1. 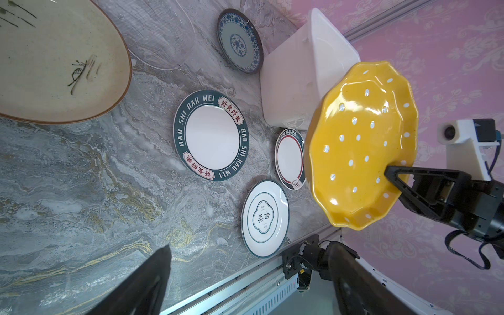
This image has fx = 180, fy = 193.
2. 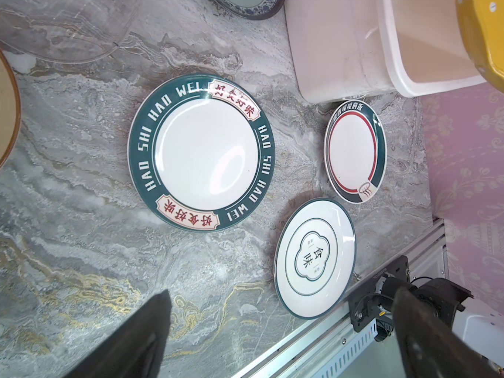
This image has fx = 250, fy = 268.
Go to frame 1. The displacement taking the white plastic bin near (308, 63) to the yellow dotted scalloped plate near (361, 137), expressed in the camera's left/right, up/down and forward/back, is 2 centimetres to the right, 16 centimetres down and 14 centimetres back.
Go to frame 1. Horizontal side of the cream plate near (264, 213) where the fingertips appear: left
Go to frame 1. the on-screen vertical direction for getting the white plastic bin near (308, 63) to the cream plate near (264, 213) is down
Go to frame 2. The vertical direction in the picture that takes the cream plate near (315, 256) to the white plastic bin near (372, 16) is up.
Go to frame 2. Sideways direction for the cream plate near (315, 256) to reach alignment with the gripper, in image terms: left.
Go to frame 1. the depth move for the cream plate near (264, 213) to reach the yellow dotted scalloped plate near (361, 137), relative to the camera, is closer
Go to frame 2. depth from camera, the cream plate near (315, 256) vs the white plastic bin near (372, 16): farther
